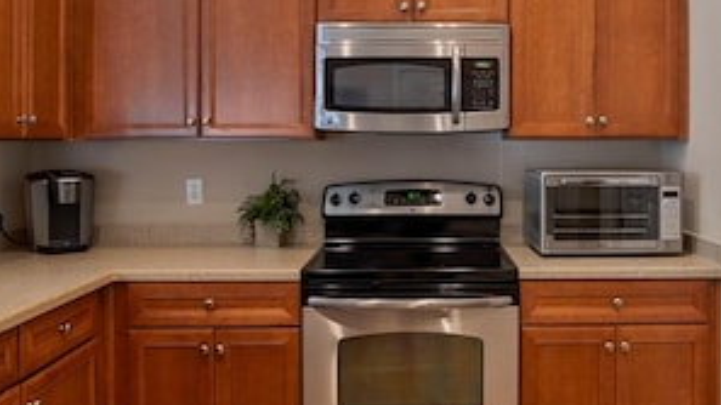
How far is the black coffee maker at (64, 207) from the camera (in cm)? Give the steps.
Opposite edges: (59, 170), (59, 253)
Actual span ≈ 34.4 cm
Span in pixels = 253 - 170 = 83 px
Focal length ≈ 760 px
Depth = focal length × actual span / span in pixels = 760 × 34.4 / 83 = 315.0 cm
